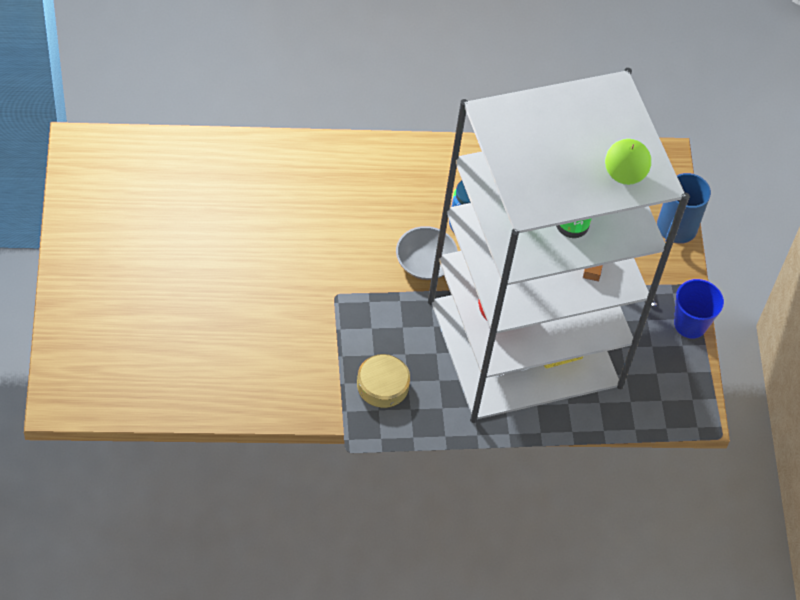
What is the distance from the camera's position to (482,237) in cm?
301.7

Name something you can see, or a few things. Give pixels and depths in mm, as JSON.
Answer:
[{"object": "cup", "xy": [696, 307], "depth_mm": 3289}, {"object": "mug", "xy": [692, 210], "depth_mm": 3292}]

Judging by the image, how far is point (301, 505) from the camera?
3776 millimetres

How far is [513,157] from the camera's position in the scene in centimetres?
276.9

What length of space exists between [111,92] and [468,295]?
4.766 ft

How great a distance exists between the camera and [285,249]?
10.851 feet

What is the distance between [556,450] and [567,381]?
70.4 cm

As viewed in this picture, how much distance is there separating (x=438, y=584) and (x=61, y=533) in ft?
2.377

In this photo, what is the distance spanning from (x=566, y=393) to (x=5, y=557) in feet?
3.851

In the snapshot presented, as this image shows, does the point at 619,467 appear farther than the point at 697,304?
Yes

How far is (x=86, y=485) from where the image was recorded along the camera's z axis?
376.4 cm

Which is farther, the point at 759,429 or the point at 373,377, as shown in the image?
the point at 759,429

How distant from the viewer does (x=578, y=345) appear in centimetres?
308.2

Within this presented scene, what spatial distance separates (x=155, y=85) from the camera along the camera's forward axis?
4300 mm

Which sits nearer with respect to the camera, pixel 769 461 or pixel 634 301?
pixel 634 301

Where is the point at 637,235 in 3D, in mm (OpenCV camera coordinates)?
(351, -95, 2877)

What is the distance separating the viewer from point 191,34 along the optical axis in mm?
4386

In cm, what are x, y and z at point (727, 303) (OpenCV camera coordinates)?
(69.1, 0.7, 410.5)
